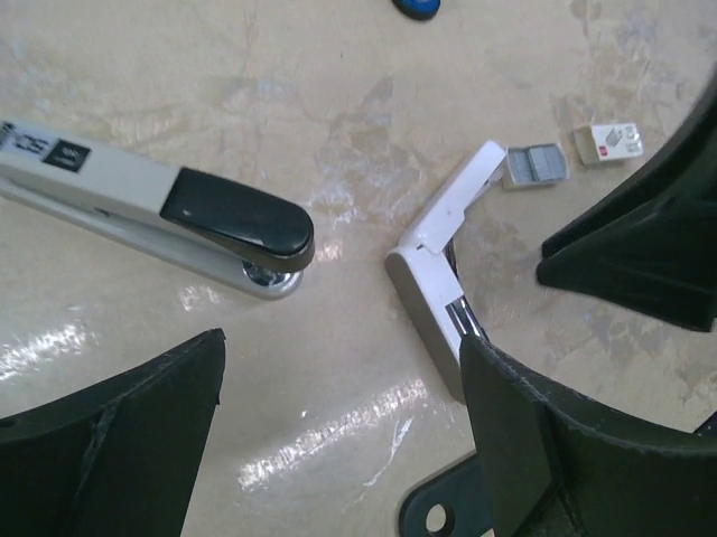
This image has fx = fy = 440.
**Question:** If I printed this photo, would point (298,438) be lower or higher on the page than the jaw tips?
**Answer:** lower

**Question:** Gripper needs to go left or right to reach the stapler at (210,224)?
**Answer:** left

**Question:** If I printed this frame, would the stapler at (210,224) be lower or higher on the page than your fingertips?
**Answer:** higher

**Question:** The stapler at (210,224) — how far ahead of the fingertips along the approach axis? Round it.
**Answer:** 0.05 meters

